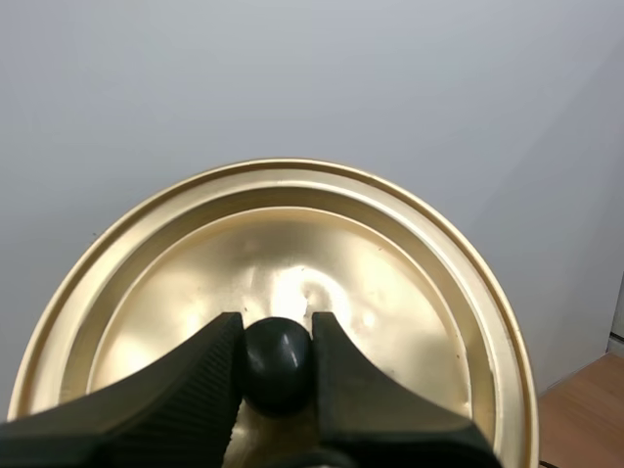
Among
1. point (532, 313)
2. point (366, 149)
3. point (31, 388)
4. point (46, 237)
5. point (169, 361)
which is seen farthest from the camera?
point (532, 313)

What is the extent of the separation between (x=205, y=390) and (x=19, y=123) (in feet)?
0.781

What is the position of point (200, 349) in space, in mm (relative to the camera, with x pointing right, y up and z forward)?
(-27, -28, 93)

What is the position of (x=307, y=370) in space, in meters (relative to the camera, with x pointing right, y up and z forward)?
(-0.001, -0.041, 0.115)

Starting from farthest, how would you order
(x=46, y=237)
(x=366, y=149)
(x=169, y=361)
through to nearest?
(x=366, y=149), (x=46, y=237), (x=169, y=361)

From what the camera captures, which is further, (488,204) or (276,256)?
(488,204)

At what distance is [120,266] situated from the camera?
144 mm

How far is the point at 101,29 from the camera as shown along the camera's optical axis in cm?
23.7

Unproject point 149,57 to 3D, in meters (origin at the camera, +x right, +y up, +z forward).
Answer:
(-0.108, 0.118, 0.253)

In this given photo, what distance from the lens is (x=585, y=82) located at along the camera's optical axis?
445mm

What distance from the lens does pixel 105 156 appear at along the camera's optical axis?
0.262 metres

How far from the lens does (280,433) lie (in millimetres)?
124

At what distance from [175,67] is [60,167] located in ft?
0.335

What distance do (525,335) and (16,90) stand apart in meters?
0.640

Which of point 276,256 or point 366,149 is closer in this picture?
point 276,256

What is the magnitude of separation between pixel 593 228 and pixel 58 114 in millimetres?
652

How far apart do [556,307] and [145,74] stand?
2.024 feet

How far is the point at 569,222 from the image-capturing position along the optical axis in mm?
513

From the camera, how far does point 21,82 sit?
23.0 cm

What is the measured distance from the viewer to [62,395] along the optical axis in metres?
0.126

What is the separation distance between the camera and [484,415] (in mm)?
127

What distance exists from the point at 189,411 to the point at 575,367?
796 millimetres

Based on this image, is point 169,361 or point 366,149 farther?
point 366,149
